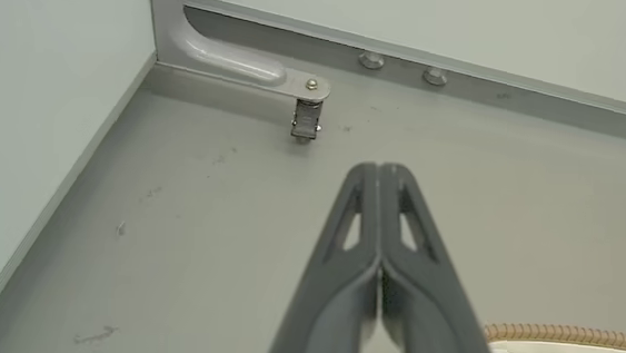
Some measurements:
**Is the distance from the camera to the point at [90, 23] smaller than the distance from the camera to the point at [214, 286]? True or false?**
true

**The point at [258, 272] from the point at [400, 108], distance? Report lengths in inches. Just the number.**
13.1

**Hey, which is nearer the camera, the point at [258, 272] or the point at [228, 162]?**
point at [258, 272]

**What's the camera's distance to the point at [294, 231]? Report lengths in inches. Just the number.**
24.0

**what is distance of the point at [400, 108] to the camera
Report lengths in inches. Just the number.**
30.3

